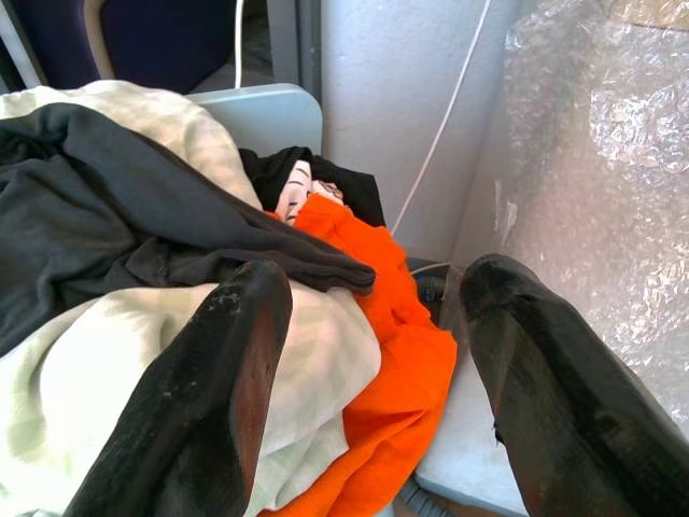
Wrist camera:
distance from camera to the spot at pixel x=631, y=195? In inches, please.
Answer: 10.4
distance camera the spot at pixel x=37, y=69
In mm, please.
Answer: 1047
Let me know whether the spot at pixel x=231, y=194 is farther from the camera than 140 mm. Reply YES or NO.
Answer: YES
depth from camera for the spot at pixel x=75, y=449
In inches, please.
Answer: 5.5
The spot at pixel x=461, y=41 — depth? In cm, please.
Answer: 74.0
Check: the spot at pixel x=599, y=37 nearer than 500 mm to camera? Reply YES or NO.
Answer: YES
